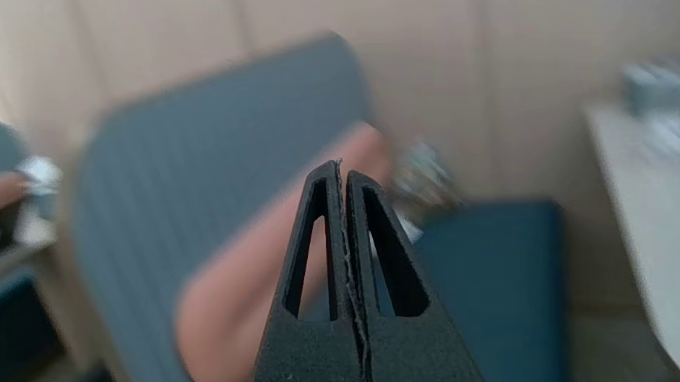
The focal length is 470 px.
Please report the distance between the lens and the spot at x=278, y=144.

Roughly 99.6 cm.

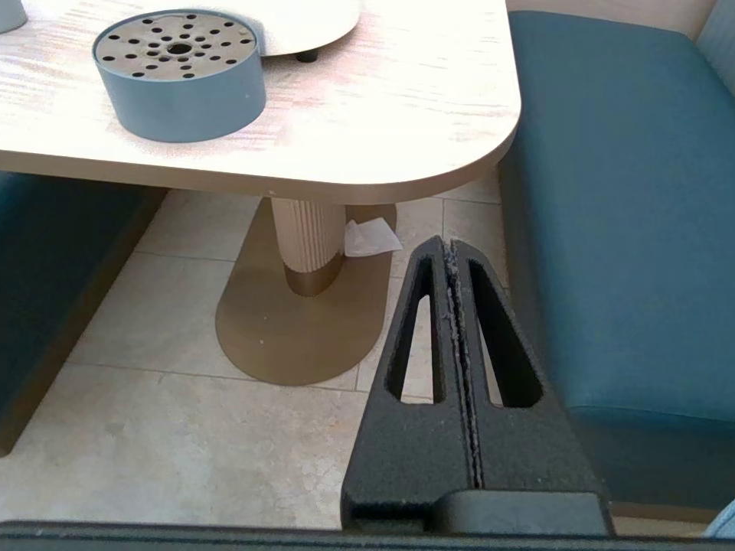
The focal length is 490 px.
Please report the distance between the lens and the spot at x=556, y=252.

Roughly 73.1 cm.

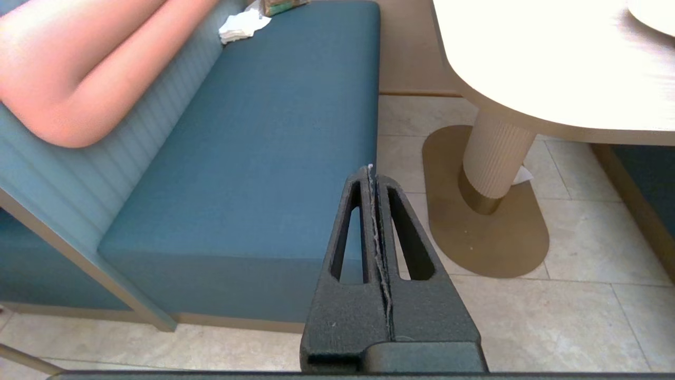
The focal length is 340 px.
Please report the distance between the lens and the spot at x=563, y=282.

Roughly 100.2 cm.

